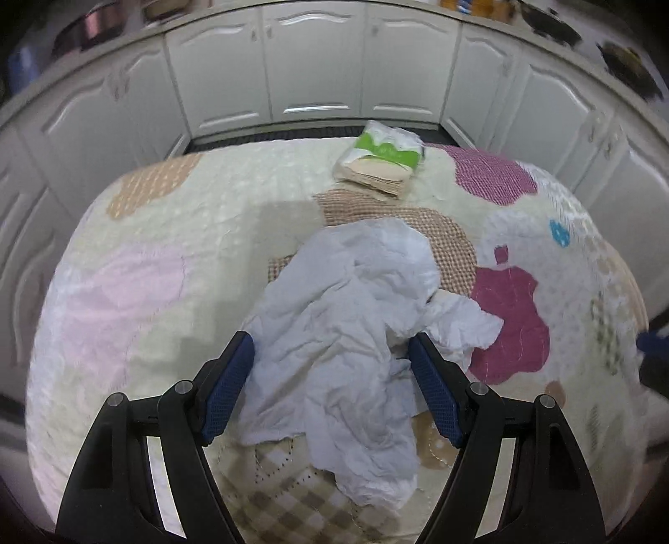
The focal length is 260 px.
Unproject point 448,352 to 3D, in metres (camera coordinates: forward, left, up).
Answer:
(0.110, -0.056, -0.038)

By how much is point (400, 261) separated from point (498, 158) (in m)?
0.202

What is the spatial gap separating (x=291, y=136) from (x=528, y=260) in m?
1.289

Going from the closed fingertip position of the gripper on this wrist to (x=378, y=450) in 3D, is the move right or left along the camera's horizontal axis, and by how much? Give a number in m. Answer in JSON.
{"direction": "right", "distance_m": 0.021}

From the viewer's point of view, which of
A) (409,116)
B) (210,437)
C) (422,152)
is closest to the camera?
(210,437)

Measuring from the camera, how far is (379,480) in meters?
0.083

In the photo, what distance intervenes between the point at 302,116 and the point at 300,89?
16.1 cm

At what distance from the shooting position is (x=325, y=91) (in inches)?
41.31

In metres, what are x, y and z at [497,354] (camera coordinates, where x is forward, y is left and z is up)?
(0.116, -0.093, -0.045)

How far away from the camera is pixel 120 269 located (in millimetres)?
145

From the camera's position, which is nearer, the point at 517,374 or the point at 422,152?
the point at 517,374

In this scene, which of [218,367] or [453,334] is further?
[453,334]

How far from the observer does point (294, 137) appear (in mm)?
1169

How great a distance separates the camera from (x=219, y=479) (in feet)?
0.276

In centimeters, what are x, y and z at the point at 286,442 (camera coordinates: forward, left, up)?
(9.6, 2.0, -7.5)

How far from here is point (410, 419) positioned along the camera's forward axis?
9.9 centimetres

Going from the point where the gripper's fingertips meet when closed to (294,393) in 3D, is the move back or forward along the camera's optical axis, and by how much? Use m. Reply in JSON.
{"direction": "back", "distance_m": 0.025}

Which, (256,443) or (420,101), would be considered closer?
(256,443)

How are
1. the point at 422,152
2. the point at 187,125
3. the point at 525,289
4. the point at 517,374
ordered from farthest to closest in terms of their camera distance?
the point at 187,125, the point at 422,152, the point at 525,289, the point at 517,374

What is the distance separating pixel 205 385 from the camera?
0.252ft

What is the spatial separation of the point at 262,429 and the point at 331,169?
0.597ft

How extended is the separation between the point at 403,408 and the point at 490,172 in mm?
221

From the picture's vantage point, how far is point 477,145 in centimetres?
94.6

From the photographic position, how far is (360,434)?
9.5 cm

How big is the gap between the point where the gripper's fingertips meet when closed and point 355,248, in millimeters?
51

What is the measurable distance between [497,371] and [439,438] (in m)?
0.049

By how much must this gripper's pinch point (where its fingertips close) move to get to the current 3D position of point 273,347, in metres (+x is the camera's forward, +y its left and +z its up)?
(-0.015, 0.027, 0.000)
